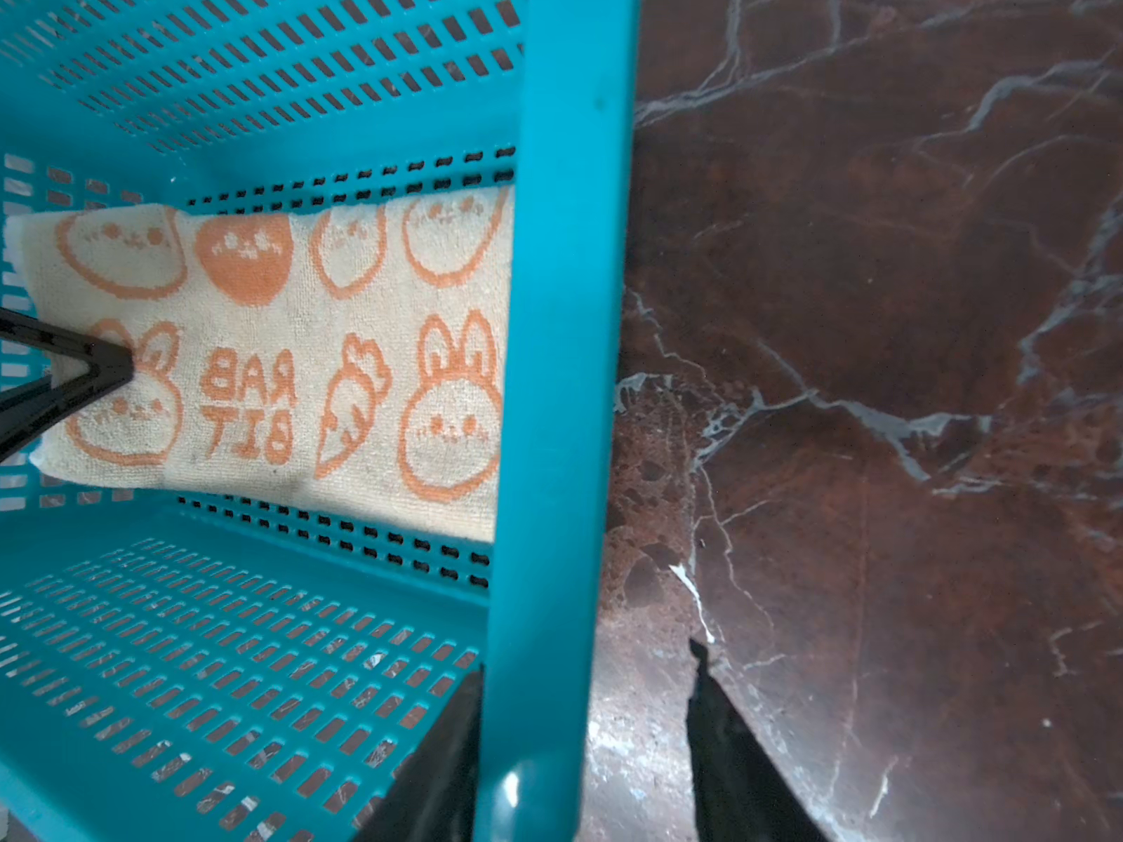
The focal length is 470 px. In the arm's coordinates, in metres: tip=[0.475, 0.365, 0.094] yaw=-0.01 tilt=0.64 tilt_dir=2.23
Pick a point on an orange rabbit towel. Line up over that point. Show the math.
Orange rabbit towel: pixel (278, 351)
Spot straight below the gripper: (578, 695)
Offset right in the image ≈ -0.172 m
Offset up in the image ≈ 0.084 m
Image right, in the arm's axes = (cos(yaw), sin(yaw)) = (cos(-0.01), sin(-0.01)) = (1.000, -0.010)
Image up, in the arm's axes = (-sin(yaw), cos(yaw)) = (0.010, 1.000)
Move = offset right * image right + offset up * image up = -0.172 * (1.000, -0.010) + 0.084 * (0.010, 1.000) = (-0.171, 0.086) m
New position = tip + move = (0.475, 0.365) + (-0.171, 0.086) = (0.304, 0.451) m
Distance to move = sqrt((-0.171)^2 + 0.086^2) = 0.191 m
Lined up before moving (within 0.02 m)? 0.191 >= 0.02, so no
